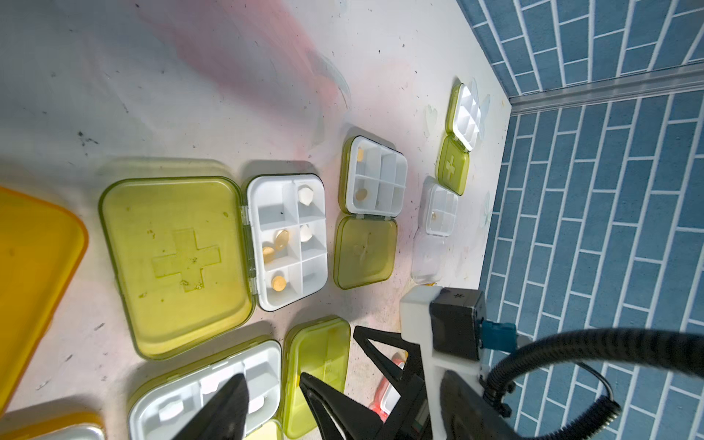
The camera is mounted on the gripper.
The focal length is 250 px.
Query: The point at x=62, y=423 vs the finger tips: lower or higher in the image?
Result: lower
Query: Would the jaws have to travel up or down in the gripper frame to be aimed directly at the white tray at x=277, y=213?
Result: up
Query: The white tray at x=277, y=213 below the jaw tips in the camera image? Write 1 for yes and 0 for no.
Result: 0
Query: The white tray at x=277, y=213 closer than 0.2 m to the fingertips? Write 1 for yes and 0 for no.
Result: 1
